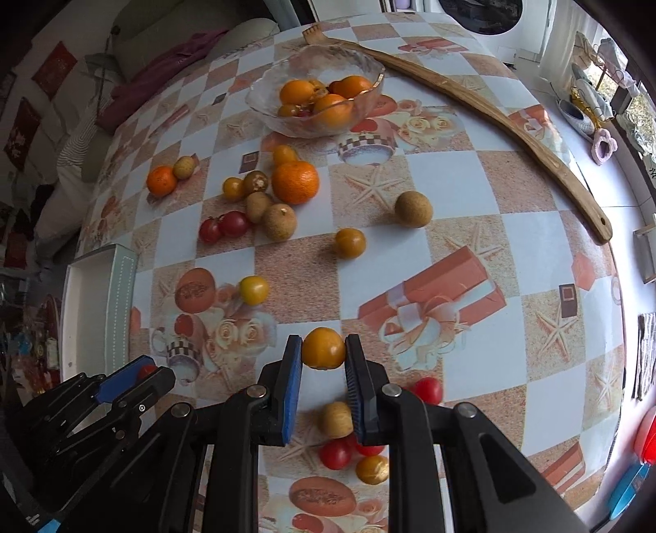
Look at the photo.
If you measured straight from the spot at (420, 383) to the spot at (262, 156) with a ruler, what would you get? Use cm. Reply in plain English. The straight-line distance between the spot at (420, 383) and the spot at (262, 156) is 23.5 cm.
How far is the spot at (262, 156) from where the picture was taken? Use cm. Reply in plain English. Seen from the camera, the spot at (262, 156) lies at a depth of 22.2 cm.
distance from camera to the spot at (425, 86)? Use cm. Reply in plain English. The camera is separated from the spot at (425, 86) by 19.5 cm.
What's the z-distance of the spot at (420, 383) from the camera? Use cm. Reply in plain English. Along the camera's viewing axis, the spot at (420, 383) is 13.7 cm out.
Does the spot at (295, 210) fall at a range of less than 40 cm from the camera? Yes
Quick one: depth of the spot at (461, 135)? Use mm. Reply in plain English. The z-distance from the camera to the spot at (461, 135) is 174 mm.
